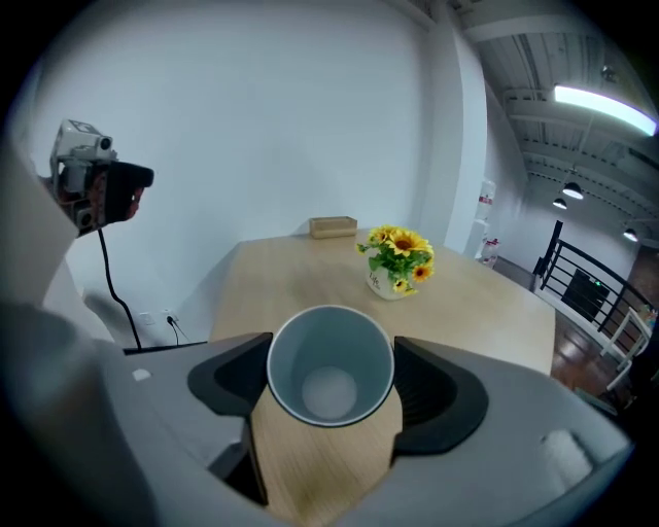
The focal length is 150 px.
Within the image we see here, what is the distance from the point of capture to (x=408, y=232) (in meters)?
0.33

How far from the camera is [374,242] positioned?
352mm

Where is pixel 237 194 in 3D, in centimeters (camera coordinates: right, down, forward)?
(-43.2, -31.1, 61.8)

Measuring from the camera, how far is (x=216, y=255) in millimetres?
692

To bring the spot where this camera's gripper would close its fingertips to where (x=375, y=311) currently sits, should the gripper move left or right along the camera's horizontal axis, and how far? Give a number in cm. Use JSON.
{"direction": "right", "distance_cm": 10.6}

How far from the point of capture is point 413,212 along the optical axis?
1079 mm

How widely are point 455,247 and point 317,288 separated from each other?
1.31 metres

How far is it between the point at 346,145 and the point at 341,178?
0.18m

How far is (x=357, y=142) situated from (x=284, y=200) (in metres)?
0.50

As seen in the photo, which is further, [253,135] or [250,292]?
[253,135]

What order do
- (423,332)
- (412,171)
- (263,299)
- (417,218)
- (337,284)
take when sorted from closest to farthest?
(423,332), (263,299), (337,284), (412,171), (417,218)

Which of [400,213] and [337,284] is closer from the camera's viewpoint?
[337,284]

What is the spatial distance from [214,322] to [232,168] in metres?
0.64

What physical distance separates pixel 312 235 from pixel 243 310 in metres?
0.52

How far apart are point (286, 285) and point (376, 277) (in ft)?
0.77

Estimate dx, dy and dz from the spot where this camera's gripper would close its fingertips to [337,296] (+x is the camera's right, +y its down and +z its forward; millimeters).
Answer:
(21, 34, 270)

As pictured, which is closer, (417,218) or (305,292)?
(305,292)

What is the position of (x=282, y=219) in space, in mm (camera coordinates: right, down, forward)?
(-248, -213, 755)

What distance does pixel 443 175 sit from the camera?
34.58 inches

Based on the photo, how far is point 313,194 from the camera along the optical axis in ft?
2.49

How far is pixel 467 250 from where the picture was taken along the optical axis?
135.1cm

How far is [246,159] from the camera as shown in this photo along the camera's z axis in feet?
1.86

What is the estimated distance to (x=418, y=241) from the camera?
1.004 feet

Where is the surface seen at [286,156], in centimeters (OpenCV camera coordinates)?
(-20.8, -48.8, 63.0)

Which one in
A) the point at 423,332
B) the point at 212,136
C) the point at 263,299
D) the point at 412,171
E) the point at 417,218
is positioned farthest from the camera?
the point at 417,218

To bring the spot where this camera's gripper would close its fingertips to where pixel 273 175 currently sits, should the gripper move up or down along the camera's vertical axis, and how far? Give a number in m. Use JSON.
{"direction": "up", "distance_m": 0.455}

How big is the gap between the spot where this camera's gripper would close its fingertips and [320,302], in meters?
0.26
